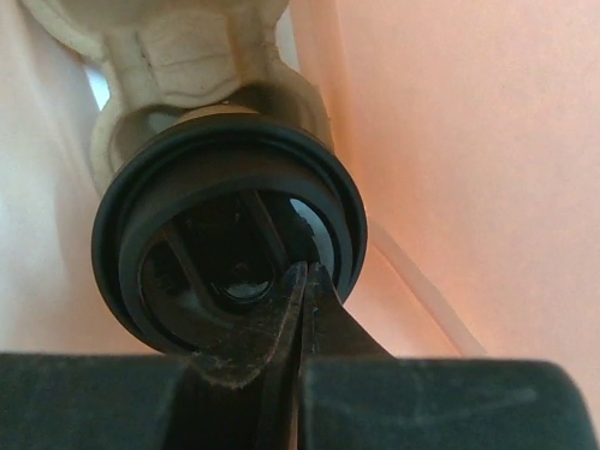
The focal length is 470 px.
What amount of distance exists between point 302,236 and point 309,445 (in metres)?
0.132

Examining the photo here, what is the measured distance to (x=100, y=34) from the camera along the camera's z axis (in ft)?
0.603

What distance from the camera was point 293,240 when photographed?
161 mm

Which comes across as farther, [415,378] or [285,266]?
[285,266]

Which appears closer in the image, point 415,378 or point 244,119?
point 415,378

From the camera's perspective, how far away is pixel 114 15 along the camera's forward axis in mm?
185

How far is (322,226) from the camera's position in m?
0.163

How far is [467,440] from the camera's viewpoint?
30 millimetres

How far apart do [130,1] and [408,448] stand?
0.199 metres

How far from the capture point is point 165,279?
0.160 meters

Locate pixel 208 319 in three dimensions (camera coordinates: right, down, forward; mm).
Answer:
(-31, 32, 161)

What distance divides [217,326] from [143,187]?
52 millimetres

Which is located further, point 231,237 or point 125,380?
point 231,237

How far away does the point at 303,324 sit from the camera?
96mm

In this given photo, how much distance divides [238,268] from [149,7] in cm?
11.1

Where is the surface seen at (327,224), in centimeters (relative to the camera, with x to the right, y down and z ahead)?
(1.0, 0.0, 16.3)

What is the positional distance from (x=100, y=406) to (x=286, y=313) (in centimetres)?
7.0

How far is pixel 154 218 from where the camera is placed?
144mm

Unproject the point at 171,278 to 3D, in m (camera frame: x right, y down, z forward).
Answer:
(-0.043, 0.018, 0.160)

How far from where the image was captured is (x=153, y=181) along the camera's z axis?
15.5cm

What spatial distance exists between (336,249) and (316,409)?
13.6 centimetres
